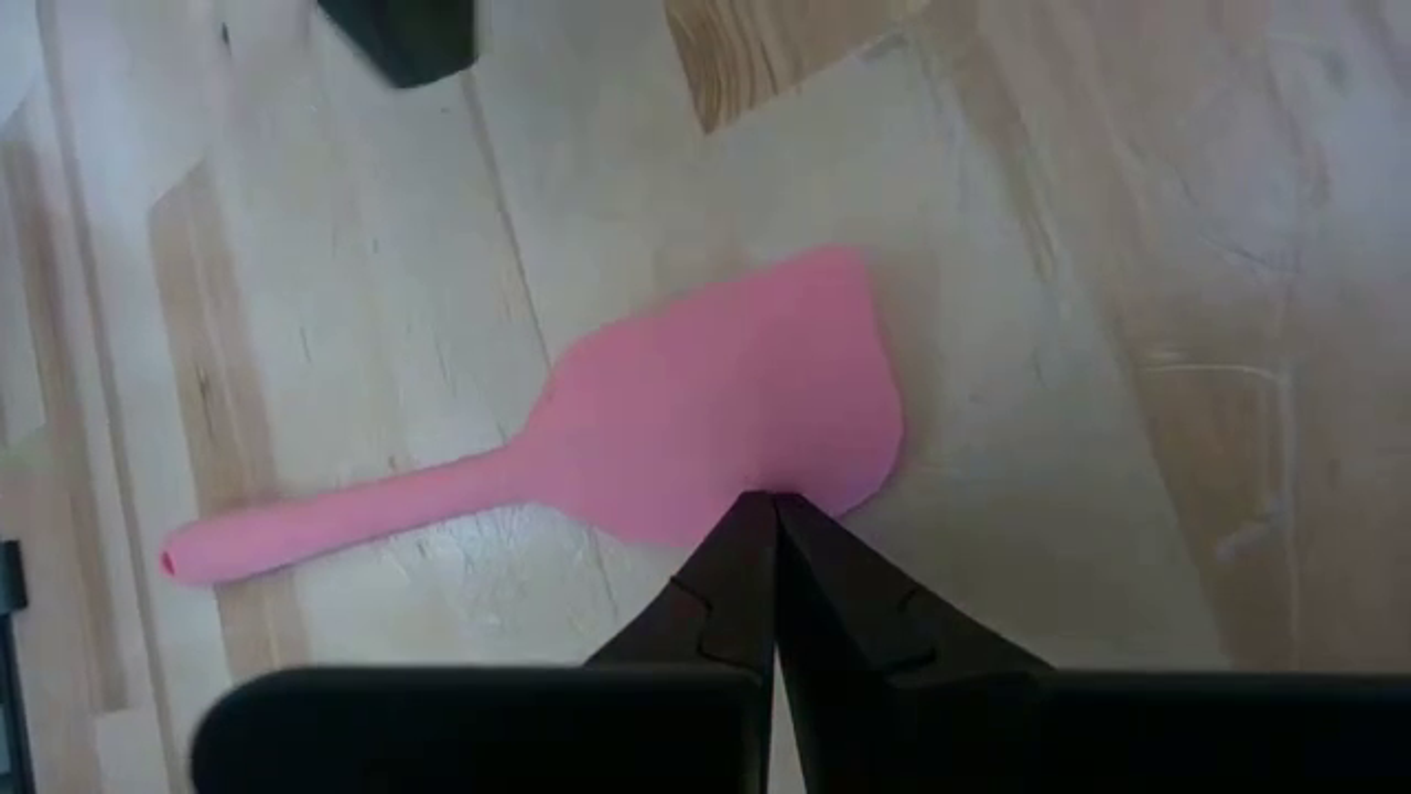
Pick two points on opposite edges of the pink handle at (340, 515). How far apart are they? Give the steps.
Physical span: about 1.2 cm
Endpoints: (335, 492), (348, 546)
Span in pixels = sqrt((348 - 335)^2 + (546 - 492)^2) = 56 px
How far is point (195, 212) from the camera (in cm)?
19.5
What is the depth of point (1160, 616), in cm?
8.7
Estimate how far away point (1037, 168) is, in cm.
9.3
